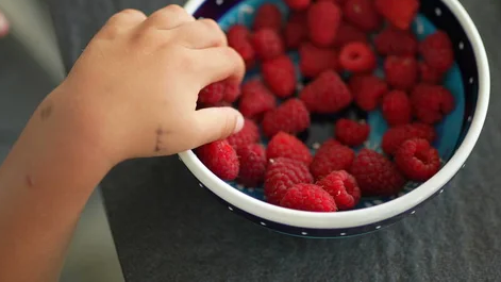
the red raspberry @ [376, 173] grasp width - 2 cm
